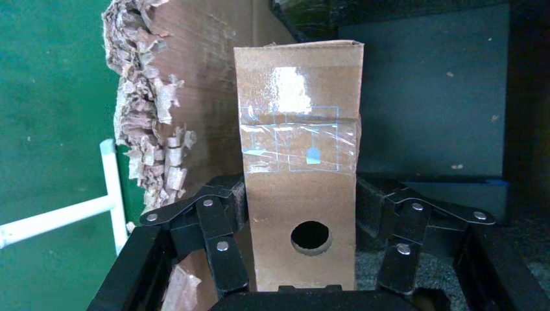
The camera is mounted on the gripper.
Using depth, how far is the surface at (354, 97) from the surface at (26, 125)?
50.9 cm
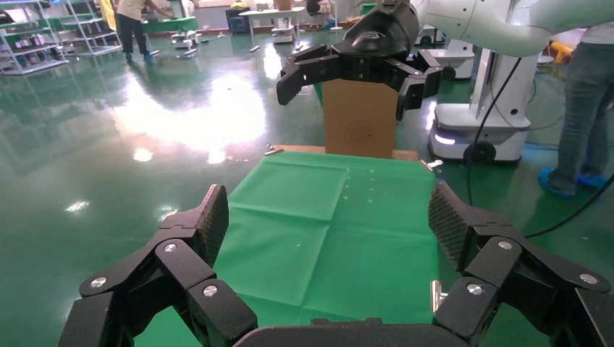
Using depth, how far is the surface at (30, 140) from the surface at (343, 181)?
317.1 cm
